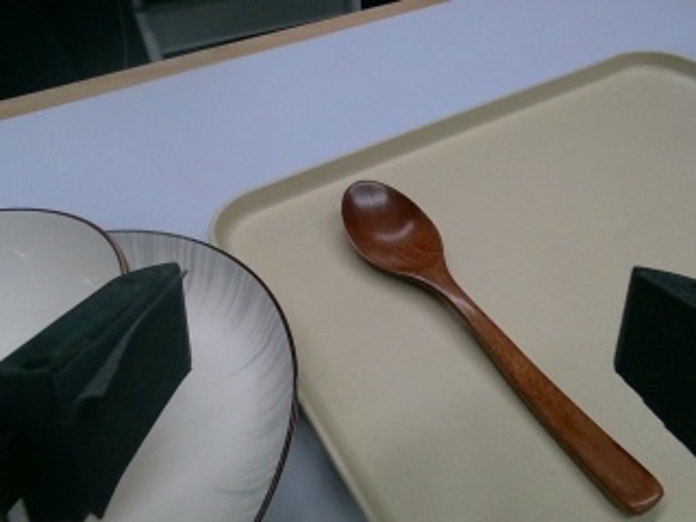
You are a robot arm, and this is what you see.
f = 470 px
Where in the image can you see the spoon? (x=460, y=303)
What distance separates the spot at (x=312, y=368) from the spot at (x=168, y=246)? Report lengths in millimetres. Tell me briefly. Roughly 90 millimetres in a straight line.
